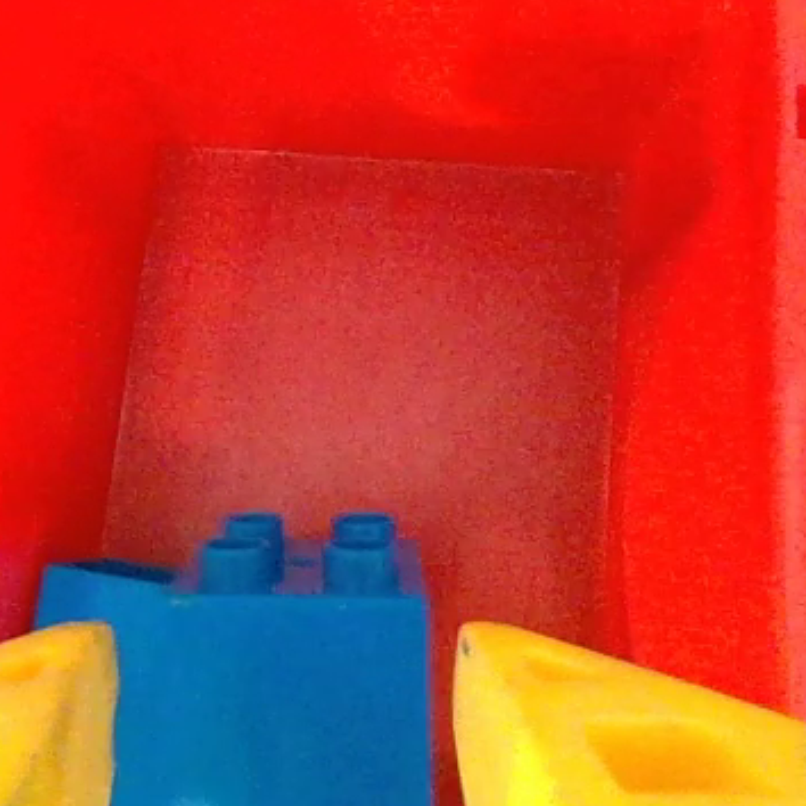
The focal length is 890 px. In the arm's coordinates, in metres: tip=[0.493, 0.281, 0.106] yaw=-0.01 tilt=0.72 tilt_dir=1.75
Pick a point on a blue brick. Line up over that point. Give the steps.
Blue brick: pixel (258, 761)
Going straight down, the gripper lands at: (323, 641)
Offset right in the picture ≈ -0.010 m
Offset up in the picture ≈ -0.017 m
Picture right, in the arm's axes = (cos(yaw), sin(yaw)) = (cos(-0.01), sin(-0.01)) = (1.000, -0.010)
Picture up, in the arm's axes = (-sin(yaw), cos(yaw)) = (0.010, 1.000)
Move = offset right * picture right + offset up * picture up = -0.010 * (1.000, -0.010) + (-0.017) * (0.010, 1.000) = (-0.010, -0.017) m
Goal = tip + move = (0.493, 0.281) + (-0.010, -0.017) = (0.483, 0.264) m
Length of the move = sqrt((-0.010)^2 + (-0.017)^2) = 0.01972 m
Lined up to begin with (within 0.02 m)? 0.01972 < 0.02, so yes
